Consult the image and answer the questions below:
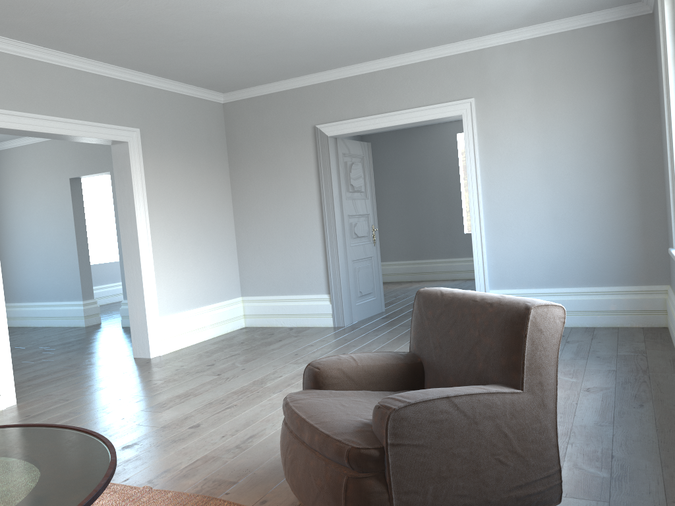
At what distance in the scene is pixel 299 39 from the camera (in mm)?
5054

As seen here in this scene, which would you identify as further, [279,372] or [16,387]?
[16,387]

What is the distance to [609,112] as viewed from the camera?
5089mm

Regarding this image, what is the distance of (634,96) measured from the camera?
5.00 meters

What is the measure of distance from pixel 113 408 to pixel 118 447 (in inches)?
33.3

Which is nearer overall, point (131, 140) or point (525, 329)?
point (525, 329)

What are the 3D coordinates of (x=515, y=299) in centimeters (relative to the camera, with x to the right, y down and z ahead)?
(66, 19, 216)

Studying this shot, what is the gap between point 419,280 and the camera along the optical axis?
1017 centimetres

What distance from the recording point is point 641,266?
16.7ft

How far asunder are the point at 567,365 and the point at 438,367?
203 cm

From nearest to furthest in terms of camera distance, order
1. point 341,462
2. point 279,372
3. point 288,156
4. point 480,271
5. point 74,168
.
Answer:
1. point 341,462
2. point 279,372
3. point 480,271
4. point 288,156
5. point 74,168

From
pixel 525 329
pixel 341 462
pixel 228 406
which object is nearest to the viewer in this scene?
pixel 341 462

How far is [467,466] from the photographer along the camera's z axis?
76.1 inches

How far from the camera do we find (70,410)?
13.3 feet

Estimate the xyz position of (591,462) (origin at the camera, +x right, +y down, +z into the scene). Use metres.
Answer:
(1.11, 0.93, 2.54)

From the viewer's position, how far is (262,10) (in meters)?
4.31

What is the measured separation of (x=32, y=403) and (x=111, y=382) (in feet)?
1.98

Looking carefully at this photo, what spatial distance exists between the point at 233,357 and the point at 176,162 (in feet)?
7.14

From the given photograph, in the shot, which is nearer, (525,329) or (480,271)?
(525,329)

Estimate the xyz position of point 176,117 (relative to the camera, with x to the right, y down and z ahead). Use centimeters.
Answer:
(-169, -139, 615)

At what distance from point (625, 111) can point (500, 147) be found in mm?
1086

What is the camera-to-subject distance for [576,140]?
5225 mm

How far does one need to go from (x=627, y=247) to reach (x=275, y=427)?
3.54 m
